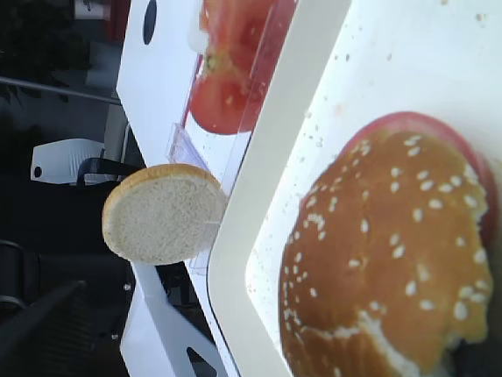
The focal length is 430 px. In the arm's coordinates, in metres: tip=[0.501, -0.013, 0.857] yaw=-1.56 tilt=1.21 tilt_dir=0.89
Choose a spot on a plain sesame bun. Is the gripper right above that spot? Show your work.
Plain sesame bun: at (162, 214)
Where the gripper would land: (441, 316)
Gap right in the image ~ -0.162 m
Gap up in the image ~ 0.064 m
Image right, in the arm's axes = (cos(yaw), sin(yaw)) = (cos(-1.56), sin(-1.56)) = (0.011, -1.000)
Image up, in the arm's axes = (-sin(yaw), cos(yaw)) = (1.000, 0.011)
Move = gap right * image right + gap up * image up = -0.162 * (0.011, -1.000) + 0.064 * (1.000, 0.011) = (0.062, 0.163) m
Target = tip + move = (0.501, -0.013) + (0.062, 0.163) = (0.563, 0.150) m
Length of the move = sqrt(0.062**2 + 0.163**2) = 0.174 m
Lined up (within 0.02 m)? 0.174 >= 0.02, so no
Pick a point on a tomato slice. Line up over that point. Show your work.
Tomato slice: at (393, 123)
Where the gripper would land: (441, 316)
Gap right in the image ~ 0.013 m (measured in the arm's xy plane; from this camera angle, the point appears left of the landing spot)
Gap up in the image ~ 0.064 m
Image right, in the arm's axes = (cos(yaw), sin(yaw)) = (cos(-1.56), sin(-1.56)) = (0.011, -1.000)
Image up, in the arm's axes = (-sin(yaw), cos(yaw)) = (1.000, 0.011)
Move = gap right * image right + gap up * image up = 0.013 * (0.011, -1.000) + 0.064 * (1.000, 0.011) = (0.064, -0.012) m
Target = tip + move = (0.501, -0.013) + (0.064, -0.012) = (0.565, -0.025) m
Length of the move = sqrt(0.064**2 + (-0.012)**2) = 0.065 m
Lined up to begin with (within 0.02 m)? 0.065 >= 0.02, so no
